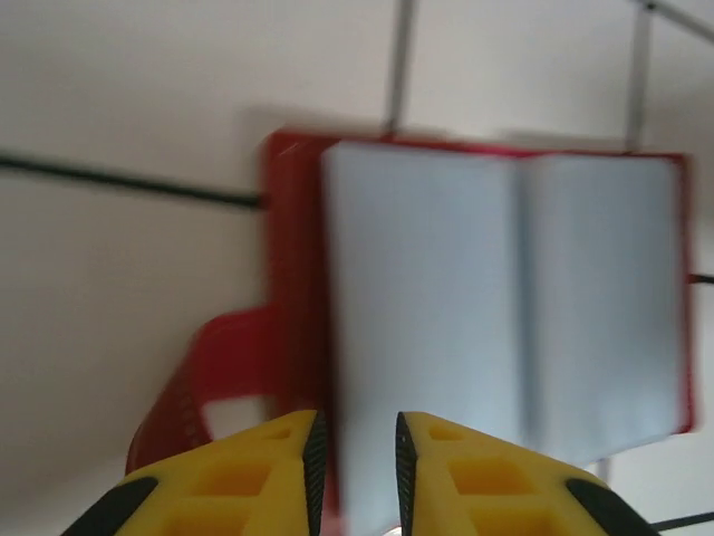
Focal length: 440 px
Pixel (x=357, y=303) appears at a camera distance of 12 centimetres.
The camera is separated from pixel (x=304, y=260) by 11 centimetres.
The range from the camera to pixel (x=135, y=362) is 10 centimetres.
